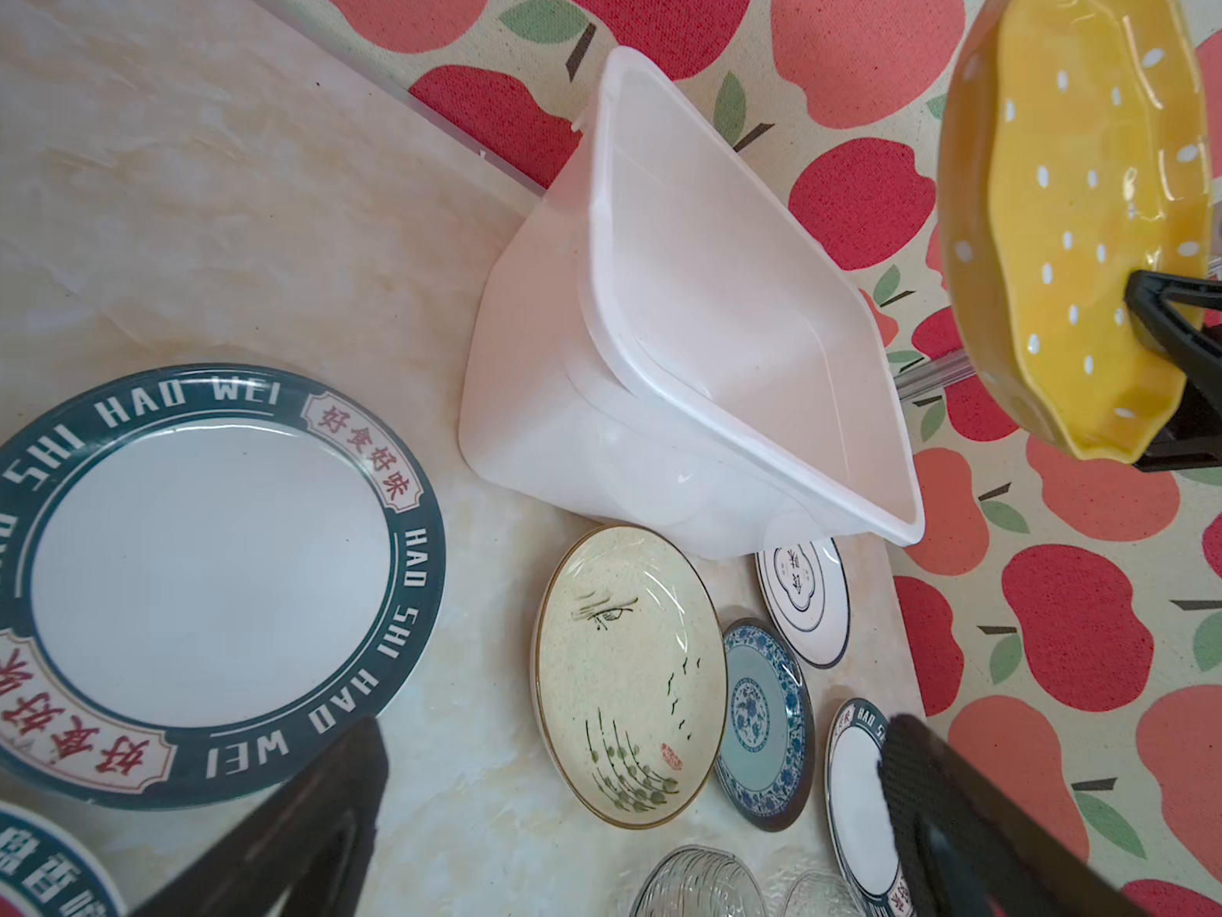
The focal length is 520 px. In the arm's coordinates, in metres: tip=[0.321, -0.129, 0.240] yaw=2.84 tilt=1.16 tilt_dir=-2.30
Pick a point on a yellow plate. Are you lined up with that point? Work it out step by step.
Yellow plate: pixel (1074, 168)
Going straight down, the gripper lands at: (299, 752)
Gap right in the image ≈ 0.140 m
Gap up in the image ≈ 0.184 m
Image right, in the arm's axes = (cos(yaw), sin(yaw)) = (cos(2.84), sin(2.84)) = (-0.955, 0.297)
Image up, in the arm's axes = (-sin(yaw), cos(yaw)) = (-0.297, -0.955)
Move = gap right * image right + gap up * image up = 0.140 * (-0.955, 0.297) + 0.184 * (-0.297, -0.955) = (-0.188, -0.134) m
Target = tip + move = (0.321, -0.129) + (-0.188, -0.134) = (0.133, -0.263) m
Distance to move = sqrt((-0.188)^2 + (-0.134)^2) = 0.231 m
Lined up (within 0.02 m)? 0.231 >= 0.02, so no
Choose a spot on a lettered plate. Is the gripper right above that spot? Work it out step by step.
Lettered plate: pixel (190, 559)
Going straight down, the gripper lands at: (299, 752)
Gap right in the image ≈ -0.064 m
Gap up in the image ≈ 0.069 m
Image right, in the arm's axes = (cos(yaw), sin(yaw)) = (cos(2.84), sin(2.84)) = (-0.955, 0.297)
Image up, in the arm's axes = (-sin(yaw), cos(yaw)) = (-0.297, -0.955)
Move = gap right * image right + gap up * image up = -0.064 * (-0.955, 0.297) + 0.069 * (-0.297, -0.955) = (0.041, -0.085) m
Target = tip + move = (0.321, -0.129) + (0.041, -0.085) = (0.362, -0.214) m
Distance to move = sqrt(0.041^2 + (-0.085)^2) = 0.094 m
Lined up (within 0.02 m)? 0.094 >= 0.02, so no
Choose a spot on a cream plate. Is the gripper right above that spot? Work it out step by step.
Cream plate: pixel (629, 656)
Going straight down, the gripper lands at: (299, 752)
Gap right in the image ≈ 0.195 m
Gap up in the image ≈ 0.056 m
Image right, in the arm's axes = (cos(yaw), sin(yaw)) = (cos(2.84), sin(2.84)) = (-0.955, 0.297)
Image up, in the arm's axes = (-sin(yaw), cos(yaw)) = (-0.297, -0.955)
Move = gap right * image right + gap up * image up = 0.195 * (-0.955, 0.297) + 0.056 * (-0.297, -0.955) = (-0.203, 0.004) m
Target = tip + move = (0.321, -0.129) + (-0.203, 0.004) = (0.118, -0.125) m
Distance to move = sqrt((-0.203)^2 + 0.004^2) = 0.203 m
Lined up (within 0.02 m)? 0.203 >= 0.02, so no
